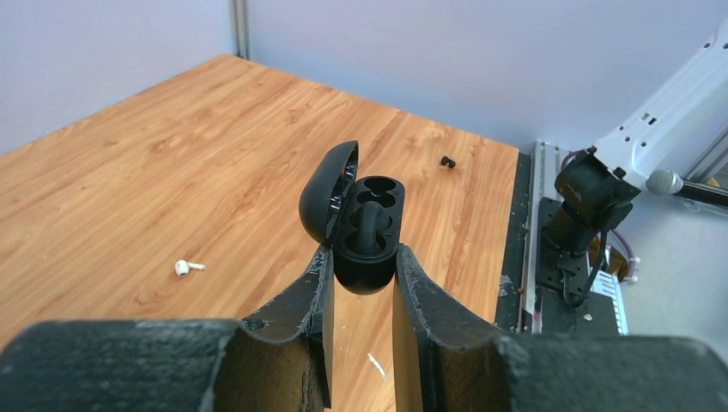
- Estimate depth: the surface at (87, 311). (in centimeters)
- Estimated at 37.6cm.
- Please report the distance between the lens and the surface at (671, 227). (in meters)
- Looks like 0.637m.
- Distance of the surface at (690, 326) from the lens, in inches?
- About 19.1in from the camera.
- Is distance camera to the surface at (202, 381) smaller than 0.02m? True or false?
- false
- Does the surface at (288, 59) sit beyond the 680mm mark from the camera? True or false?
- true
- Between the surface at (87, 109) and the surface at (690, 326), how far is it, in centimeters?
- It's about 95.8cm.
